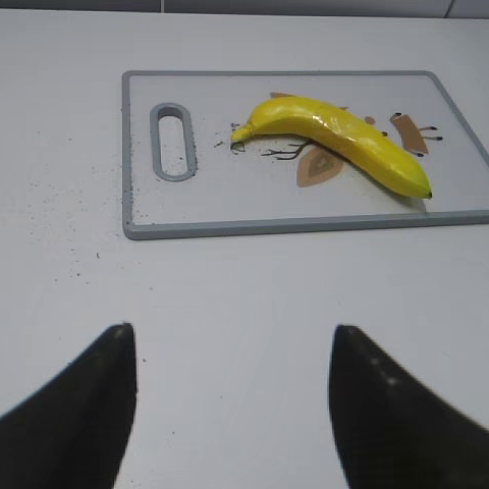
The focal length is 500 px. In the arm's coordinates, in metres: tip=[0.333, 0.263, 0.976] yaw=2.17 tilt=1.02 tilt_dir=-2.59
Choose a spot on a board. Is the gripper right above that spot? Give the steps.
Board: at (142, 153)
Where the gripper would land: below the picture
Error right in the picture ~ -0.067 m
Error up in the picture ~ 0.304 m
Picture right, in the arm's axes = (cos(yaw), sin(yaw)) = (cos(2.17), sin(2.17)) = (-0.564, 0.826)
Picture up, in the arm's axes = (-sin(yaw), cos(yaw)) = (-0.826, -0.564)
Move = error right * picture right + error up * picture up = -0.067 * (-0.564, 0.826) + 0.304 * (-0.826, -0.564) = (-0.213, -0.227) m
Target = tip + move = (0.333, 0.263) + (-0.213, -0.227) = (0.120, 0.036) m
Distance to move = sqrt((-0.213)**2 + (-0.227)**2) = 0.311 m
Lined up (within 0.02 m)? 0.311 >= 0.02, so no
